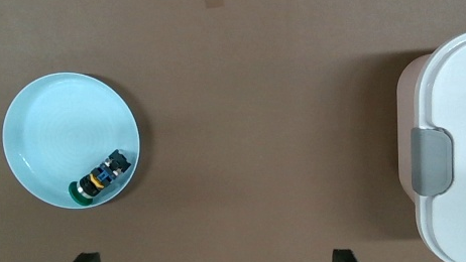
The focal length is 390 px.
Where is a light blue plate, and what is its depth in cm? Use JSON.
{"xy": [67, 120], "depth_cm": 53.4}
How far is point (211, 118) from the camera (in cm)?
52.5
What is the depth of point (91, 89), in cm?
52.4
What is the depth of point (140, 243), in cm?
55.6
